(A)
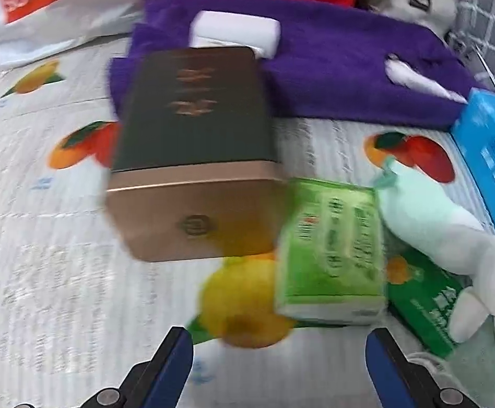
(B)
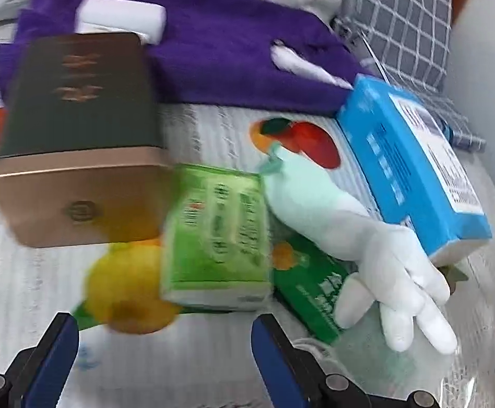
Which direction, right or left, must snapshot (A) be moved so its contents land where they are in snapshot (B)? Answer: left
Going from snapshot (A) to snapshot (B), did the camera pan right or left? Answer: right
